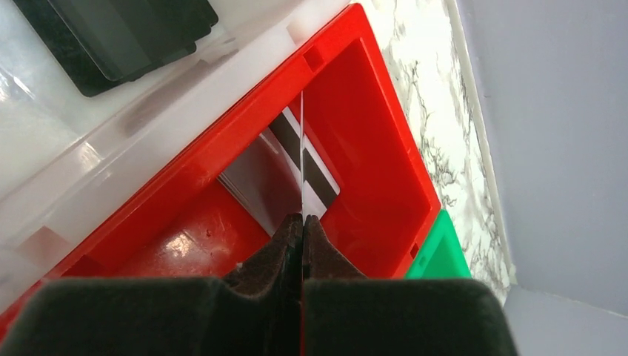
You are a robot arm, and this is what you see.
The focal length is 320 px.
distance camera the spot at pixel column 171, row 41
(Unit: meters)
The spot at pixel column 171, row 41 lies at roughly 0.144 meters from the camera.

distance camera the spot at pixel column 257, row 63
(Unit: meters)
The spot at pixel column 257, row 63 lies at roughly 0.098 meters from the camera.

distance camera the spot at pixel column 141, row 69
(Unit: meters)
The spot at pixel column 141, row 69 lies at roughly 0.137 meters from the camera.

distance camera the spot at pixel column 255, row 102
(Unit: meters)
The spot at pixel column 255, row 102 lies at roughly 0.097 meters from the camera.

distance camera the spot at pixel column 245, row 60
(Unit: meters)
The spot at pixel column 245, row 60 lies at roughly 0.095 meters from the camera.

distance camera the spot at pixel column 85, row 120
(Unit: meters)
The spot at pixel column 85, row 120 lies at roughly 0.130 meters from the camera.

